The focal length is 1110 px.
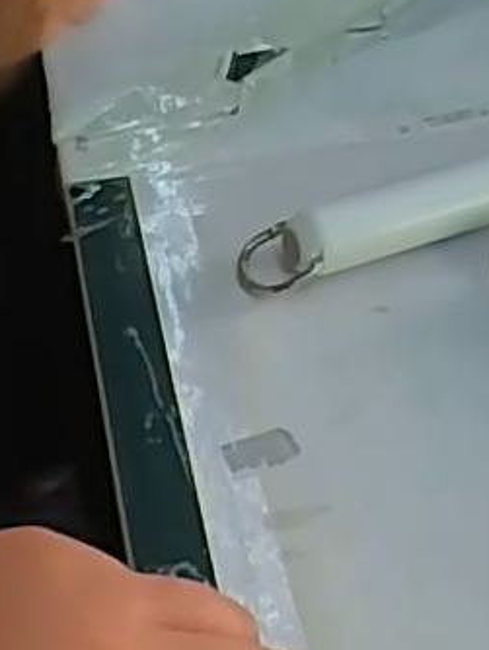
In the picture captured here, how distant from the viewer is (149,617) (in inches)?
9.26

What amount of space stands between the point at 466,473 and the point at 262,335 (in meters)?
0.08

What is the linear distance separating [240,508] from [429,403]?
3.01 inches

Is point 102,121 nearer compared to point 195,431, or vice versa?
point 195,431

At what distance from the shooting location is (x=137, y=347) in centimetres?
38.4

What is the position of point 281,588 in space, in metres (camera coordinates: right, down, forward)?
(0.011, 0.077, 0.321)

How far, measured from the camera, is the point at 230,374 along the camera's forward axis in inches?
14.72

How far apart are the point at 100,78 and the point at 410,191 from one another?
0.518 ft

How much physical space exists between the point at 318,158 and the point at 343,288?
0.08 meters

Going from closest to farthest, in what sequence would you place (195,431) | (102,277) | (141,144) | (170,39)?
1. (195,431)
2. (102,277)
3. (141,144)
4. (170,39)

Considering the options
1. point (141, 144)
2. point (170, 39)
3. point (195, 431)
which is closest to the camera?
point (195, 431)

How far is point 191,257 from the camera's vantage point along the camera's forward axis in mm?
414

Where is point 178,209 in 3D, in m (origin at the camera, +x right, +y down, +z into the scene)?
(-0.026, -0.045, 0.430)

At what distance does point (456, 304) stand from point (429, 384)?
1.53 inches

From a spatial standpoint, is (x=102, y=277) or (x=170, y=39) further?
(x=170, y=39)

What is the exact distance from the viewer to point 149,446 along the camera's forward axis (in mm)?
354

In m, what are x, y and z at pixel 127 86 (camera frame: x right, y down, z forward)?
(-0.051, -0.105, 0.485)

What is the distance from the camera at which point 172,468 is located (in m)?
0.35

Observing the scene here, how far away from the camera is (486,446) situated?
1.175 ft

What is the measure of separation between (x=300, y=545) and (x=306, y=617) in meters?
0.02

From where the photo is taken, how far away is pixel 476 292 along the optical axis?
40.4 centimetres

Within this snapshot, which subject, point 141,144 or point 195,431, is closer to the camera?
point 195,431

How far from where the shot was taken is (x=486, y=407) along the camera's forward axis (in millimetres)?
369
